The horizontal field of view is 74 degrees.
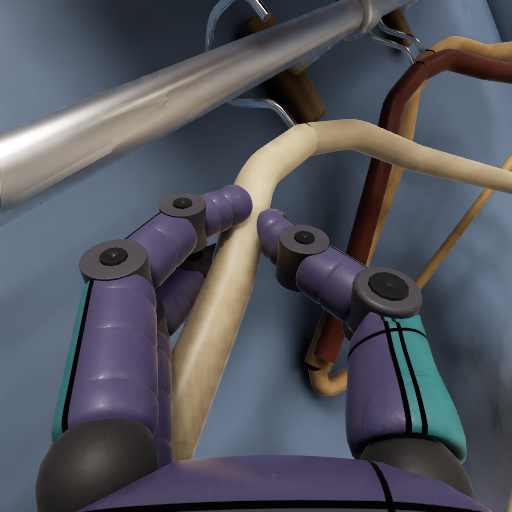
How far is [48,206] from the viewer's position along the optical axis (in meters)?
0.14

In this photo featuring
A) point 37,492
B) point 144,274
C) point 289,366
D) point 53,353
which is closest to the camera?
point 37,492

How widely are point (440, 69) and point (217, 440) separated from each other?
25.7 centimetres

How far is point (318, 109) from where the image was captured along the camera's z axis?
0.23 meters

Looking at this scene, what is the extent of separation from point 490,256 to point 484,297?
70 millimetres

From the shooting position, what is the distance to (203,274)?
0.08 metres

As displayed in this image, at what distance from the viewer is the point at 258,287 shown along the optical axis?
0.640ft

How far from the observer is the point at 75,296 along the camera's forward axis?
13.6cm

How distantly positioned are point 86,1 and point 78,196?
0.316 feet

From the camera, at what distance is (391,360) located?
53 mm

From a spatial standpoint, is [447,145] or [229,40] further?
[447,145]

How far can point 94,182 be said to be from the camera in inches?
5.81

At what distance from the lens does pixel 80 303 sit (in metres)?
0.05

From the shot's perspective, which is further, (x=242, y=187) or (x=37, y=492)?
(x=242, y=187)

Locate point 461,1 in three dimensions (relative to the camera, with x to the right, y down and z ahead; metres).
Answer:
(0.341, -0.422, 0.557)

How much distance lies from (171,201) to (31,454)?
0.364 ft

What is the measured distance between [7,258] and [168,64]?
12.7cm

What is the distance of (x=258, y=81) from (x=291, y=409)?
0.17 m

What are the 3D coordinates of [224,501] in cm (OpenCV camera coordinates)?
(-0.3, 2.2, 3.0)

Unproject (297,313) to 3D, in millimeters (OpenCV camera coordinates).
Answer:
(26, 36, 211)

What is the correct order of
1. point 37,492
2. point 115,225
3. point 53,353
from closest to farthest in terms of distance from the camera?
point 37,492 → point 53,353 → point 115,225

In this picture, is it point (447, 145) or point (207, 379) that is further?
point (447, 145)

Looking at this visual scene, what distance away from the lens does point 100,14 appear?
162 millimetres
